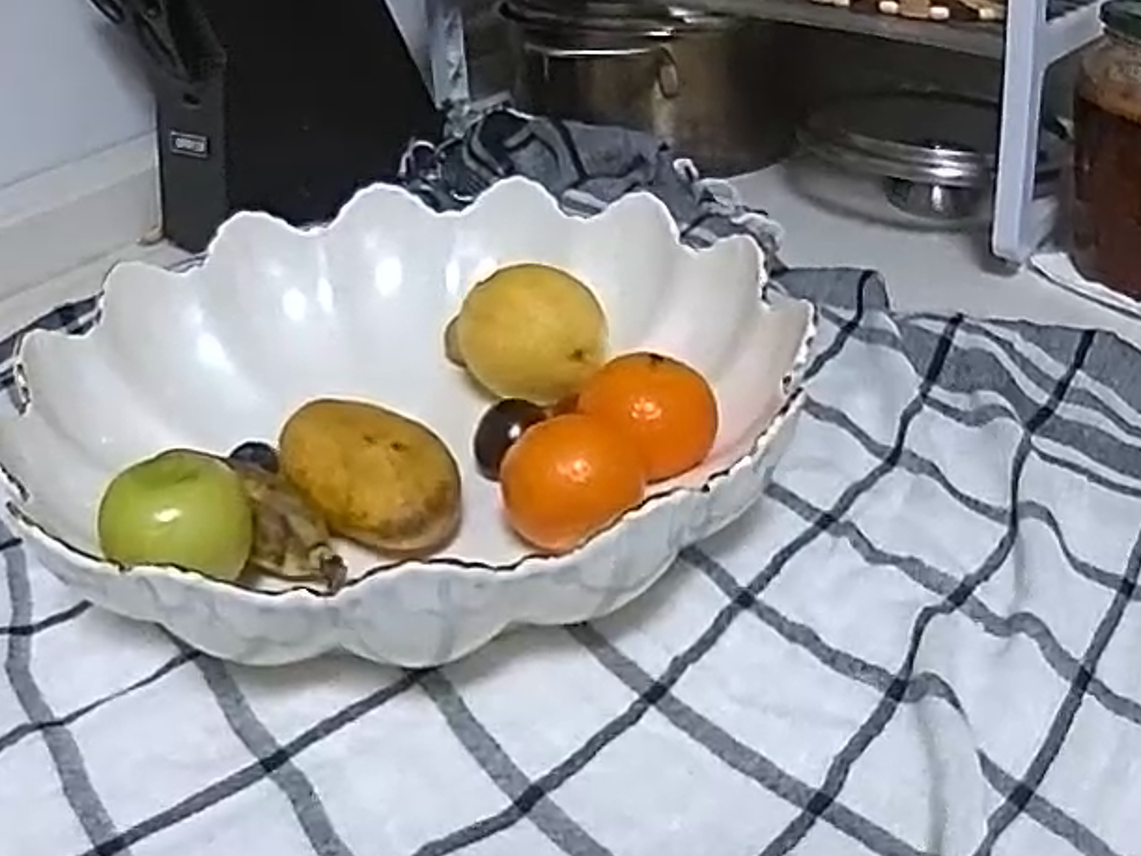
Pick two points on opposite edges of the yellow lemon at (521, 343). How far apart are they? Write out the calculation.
Physical size ≈ 5.7 cm
Opposite edges: (479, 390), (579, 281)
Size in pixels = sqrt((579 - 479)^2 + (390 - 281)^2) = 148 px
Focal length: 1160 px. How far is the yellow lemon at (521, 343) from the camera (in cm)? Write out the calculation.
Depth = focal length * physical size / size in pixels = 1160 * 5.7 / 148 = 44.7 cm
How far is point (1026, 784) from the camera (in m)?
0.295
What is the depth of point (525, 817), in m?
0.305
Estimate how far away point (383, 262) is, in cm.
49.8
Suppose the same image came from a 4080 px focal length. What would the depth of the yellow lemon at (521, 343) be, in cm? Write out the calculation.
Depth = focal length * physical size / size in pixels = 4080 * 5.7 / 148 = 157.1 cm
